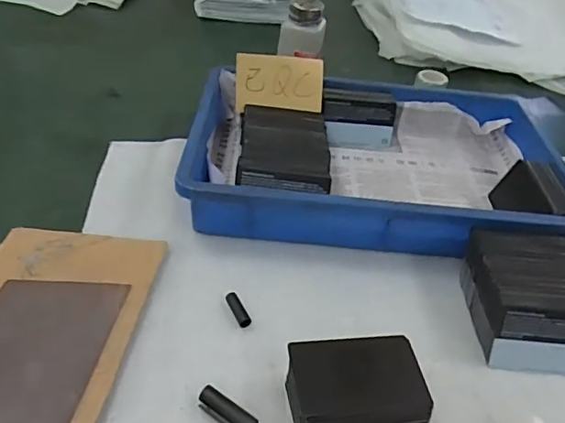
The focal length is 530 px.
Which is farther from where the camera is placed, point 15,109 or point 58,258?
point 15,109

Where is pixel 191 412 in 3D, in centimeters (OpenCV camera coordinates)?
(-6.0, 13.2, 35.0)

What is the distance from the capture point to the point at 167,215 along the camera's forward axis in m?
0.491

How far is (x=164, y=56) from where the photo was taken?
2.449 feet

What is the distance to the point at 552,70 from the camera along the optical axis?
32.85 inches

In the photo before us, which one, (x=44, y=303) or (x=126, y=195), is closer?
(x=44, y=303)

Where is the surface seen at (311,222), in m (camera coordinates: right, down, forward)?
(0.025, 0.009, 0.468)

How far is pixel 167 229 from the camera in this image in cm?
47.9

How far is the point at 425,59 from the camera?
0.805m

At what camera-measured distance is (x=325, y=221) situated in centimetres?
46.8

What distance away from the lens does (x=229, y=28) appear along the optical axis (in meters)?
0.835

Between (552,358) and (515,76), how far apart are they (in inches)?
20.38

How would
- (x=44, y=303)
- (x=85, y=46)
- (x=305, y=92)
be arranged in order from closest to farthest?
(x=44, y=303), (x=305, y=92), (x=85, y=46)

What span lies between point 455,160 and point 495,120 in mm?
75

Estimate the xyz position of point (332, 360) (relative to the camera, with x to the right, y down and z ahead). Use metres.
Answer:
(0.033, 0.097, 0.349)

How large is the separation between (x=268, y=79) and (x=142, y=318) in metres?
0.291

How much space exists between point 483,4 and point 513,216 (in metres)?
0.600

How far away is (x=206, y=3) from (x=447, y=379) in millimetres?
707

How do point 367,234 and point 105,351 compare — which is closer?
point 105,351

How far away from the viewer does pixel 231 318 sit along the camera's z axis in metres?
0.413

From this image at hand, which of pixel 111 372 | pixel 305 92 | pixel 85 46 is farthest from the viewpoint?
pixel 85 46

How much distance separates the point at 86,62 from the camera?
28.26 inches

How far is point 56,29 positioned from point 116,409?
64.0 cm
